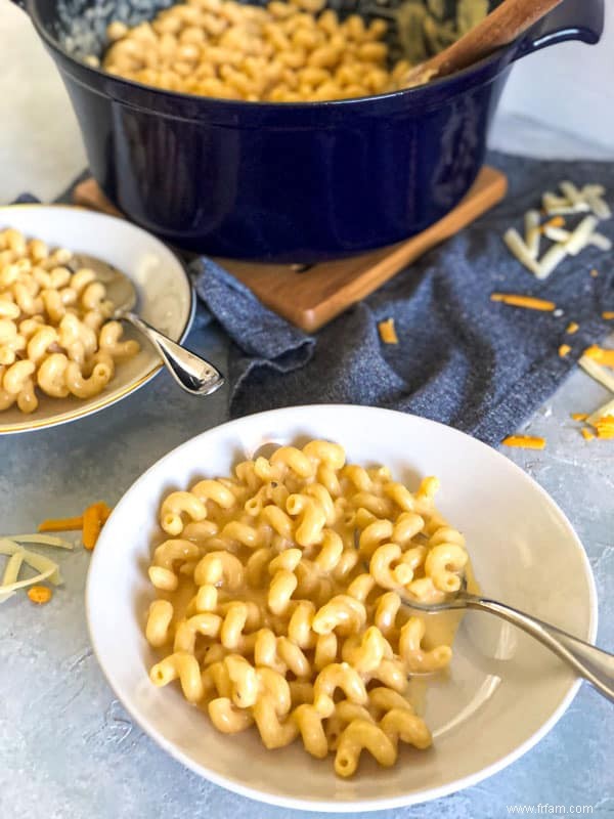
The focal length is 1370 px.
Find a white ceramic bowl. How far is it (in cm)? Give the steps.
Pixel: (484, 643)
Endpoints: (87, 614), (595, 610)
Size in pixels = sqrt((595 - 87)^2 + (614 - 610)^2) = 508 px
True size: about 22.4 cm
Distance from the camera = focal length * true size / size in pixels = 1370 * 22.4 / 508 = 60.4 cm
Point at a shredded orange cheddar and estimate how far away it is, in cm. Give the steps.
Pixel: (523, 301)
Endpoints: (490, 295), (555, 306)
Size in pixels = sqrt((555 - 490)^2 + (306 - 295)^2) = 66 px
True size: about 3.9 cm
Distance from the camera = focal length * true size / size in pixels = 1370 * 3.9 / 66 = 81.0 cm
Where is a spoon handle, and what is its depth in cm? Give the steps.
Pixel: (179, 359)
Endpoints: (123, 311), (215, 390)
Size in pixels = sqrt((215 - 123)^2 + (390 - 311)^2) = 121 px
True size: about 6.2 cm
Distance from the camera = focal length * true size / size in pixels = 1370 * 6.2 / 121 = 70.2 cm
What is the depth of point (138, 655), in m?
0.59
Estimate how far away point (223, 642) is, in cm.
59.2
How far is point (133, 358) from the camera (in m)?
0.74
